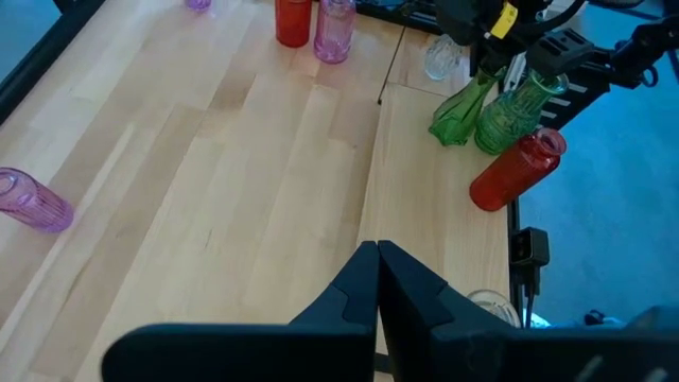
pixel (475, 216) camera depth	46 cm
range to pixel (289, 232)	46 cm
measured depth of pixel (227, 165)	49 cm
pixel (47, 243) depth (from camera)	40 cm
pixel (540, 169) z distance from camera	38 cm
